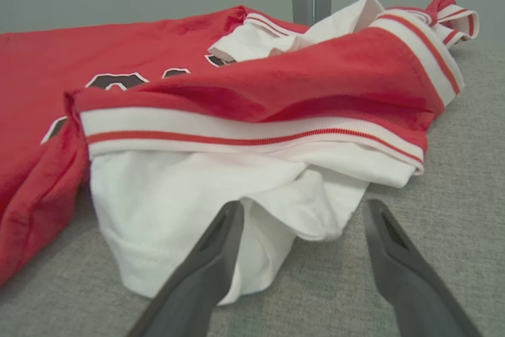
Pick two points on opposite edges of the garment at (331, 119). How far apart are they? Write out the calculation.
Real size ~ 18.3 cm
Endpoints: (100, 222), (456, 64)
Size in the image = sqrt((456 - 100)**2 + (222 - 64)**2) = 389 px
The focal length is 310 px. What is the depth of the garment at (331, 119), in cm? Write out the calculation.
Depth = focal length * real size / size in the image = 310 * 18.3 / 389 = 14.6 cm
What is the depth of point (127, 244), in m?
0.112
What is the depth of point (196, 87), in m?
0.134
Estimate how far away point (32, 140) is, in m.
0.184
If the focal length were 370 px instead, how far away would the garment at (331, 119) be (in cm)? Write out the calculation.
Depth = focal length * real size / size in the image = 370 * 18.3 / 389 = 17.4 cm
